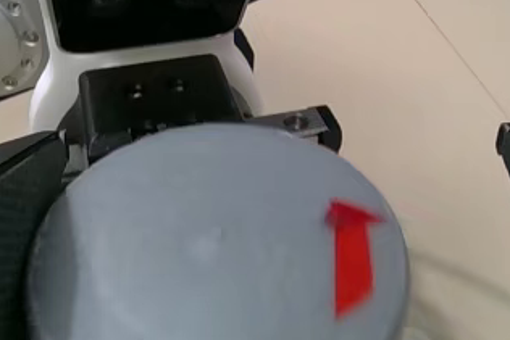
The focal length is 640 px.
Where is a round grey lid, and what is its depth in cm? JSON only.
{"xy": [191, 335], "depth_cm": 6.9}
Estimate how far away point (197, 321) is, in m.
0.07
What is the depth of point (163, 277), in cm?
7.5
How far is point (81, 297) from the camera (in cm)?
7.5
